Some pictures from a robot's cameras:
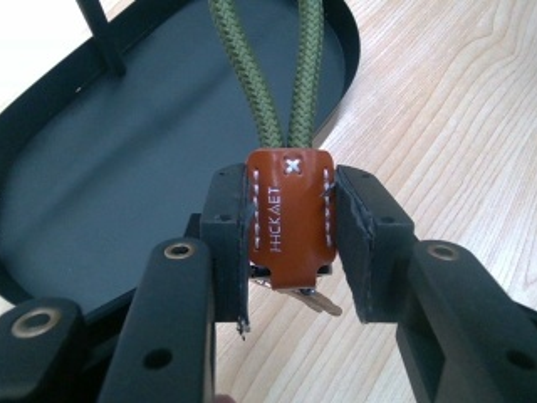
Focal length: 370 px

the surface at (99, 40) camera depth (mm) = 231
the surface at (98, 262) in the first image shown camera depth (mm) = 232
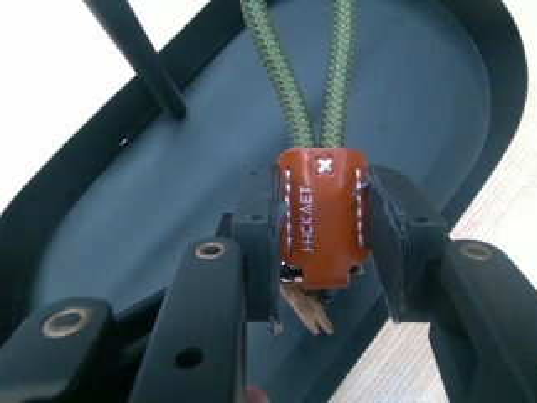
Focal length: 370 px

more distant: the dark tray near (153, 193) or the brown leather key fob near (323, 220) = dark tray
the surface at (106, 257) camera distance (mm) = 185
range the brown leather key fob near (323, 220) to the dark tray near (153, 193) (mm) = 119
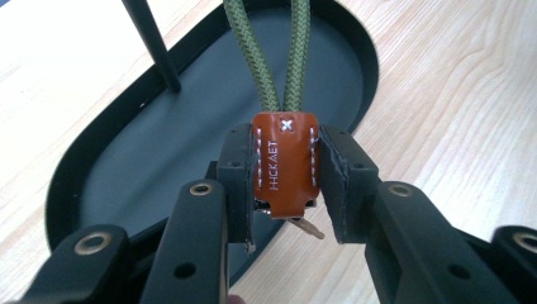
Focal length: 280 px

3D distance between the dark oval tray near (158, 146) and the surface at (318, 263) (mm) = 161
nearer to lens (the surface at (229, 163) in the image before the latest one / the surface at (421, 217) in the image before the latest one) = surface at (421, 217) in the image before the latest one
